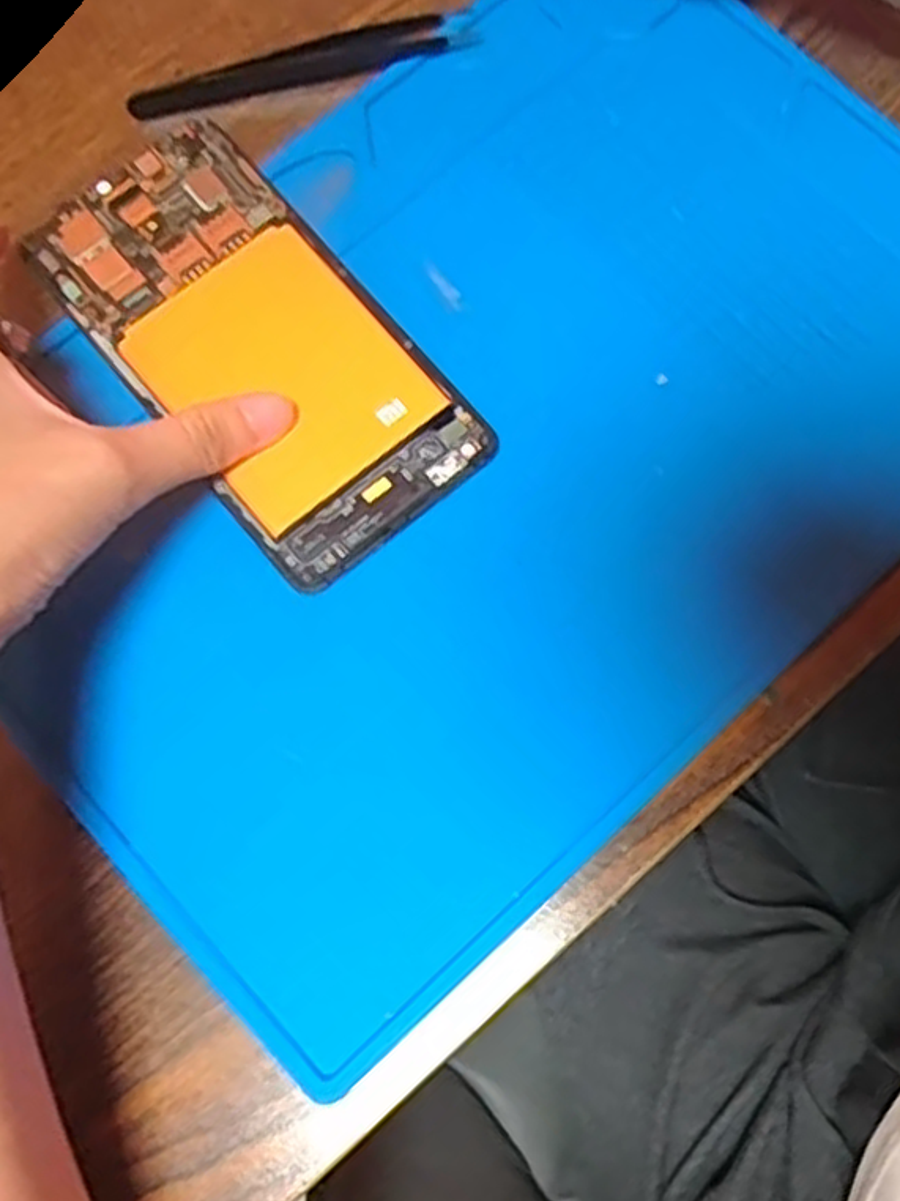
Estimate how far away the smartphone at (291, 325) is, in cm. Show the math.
Edge pixels: (109, 172), (404, 529)
True size across the line of sight ≈ 13.9 cm
Size in pixels = √((404 − 109)² + (529 − 172)²) = 463 px
Focal length ≈ 1000 px
Depth = focal length × true size ÷ size in pixels = 1000 × 13.9 ÷ 463 = 30.0 cm
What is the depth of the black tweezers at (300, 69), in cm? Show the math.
Edge pixels: (127, 112), (467, 27)
True size across the line of sight ≈ 11.5 cm
Size in pixels = √((467 − 127)² + (112 − 27)²) = 350 px
Depth = focal length × true size ÷ size in pixels = 1000 × 11.5 ÷ 350 = 32.9 cm
